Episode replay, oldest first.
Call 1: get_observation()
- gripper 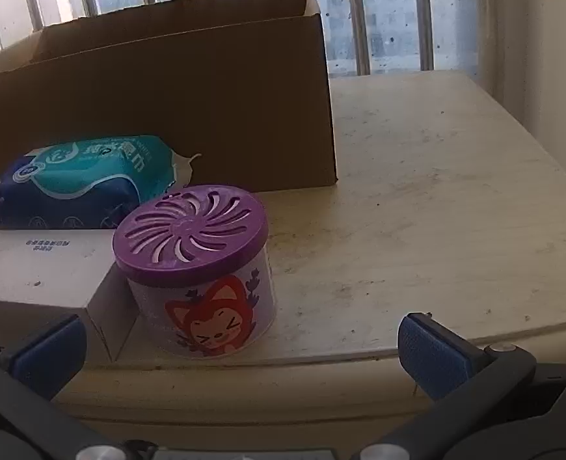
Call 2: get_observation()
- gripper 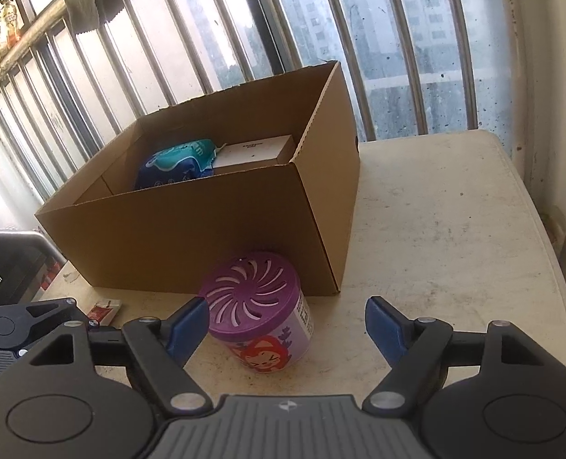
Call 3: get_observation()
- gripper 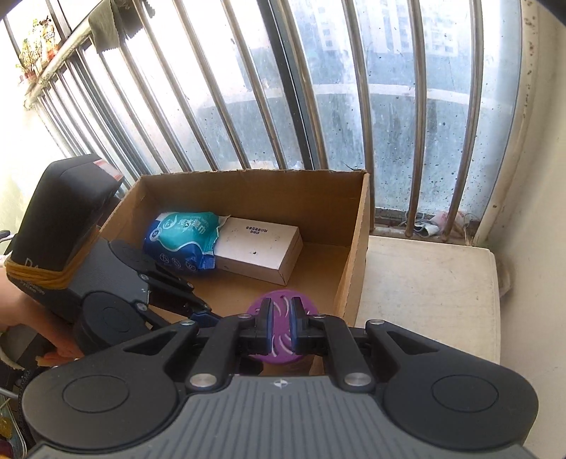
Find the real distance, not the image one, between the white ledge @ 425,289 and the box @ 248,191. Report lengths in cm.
19.9 cm
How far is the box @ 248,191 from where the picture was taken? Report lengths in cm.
25.2 cm
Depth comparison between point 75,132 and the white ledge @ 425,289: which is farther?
Point 75,132
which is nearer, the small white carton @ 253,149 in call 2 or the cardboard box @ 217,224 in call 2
The cardboard box
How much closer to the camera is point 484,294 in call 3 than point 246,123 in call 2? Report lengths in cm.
16.9 cm
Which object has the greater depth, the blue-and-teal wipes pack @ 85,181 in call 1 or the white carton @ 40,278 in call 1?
The blue-and-teal wipes pack
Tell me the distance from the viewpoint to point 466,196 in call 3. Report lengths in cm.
58.3 cm
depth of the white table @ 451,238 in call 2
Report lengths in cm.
22.0 cm
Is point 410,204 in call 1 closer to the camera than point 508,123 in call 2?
Yes
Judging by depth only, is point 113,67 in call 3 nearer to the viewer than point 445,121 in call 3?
No
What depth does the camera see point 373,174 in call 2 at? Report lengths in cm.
31.4 cm
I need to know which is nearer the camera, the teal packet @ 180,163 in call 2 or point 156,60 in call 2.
The teal packet @ 180,163 in call 2
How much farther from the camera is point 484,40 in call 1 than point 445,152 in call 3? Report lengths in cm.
18.2 cm
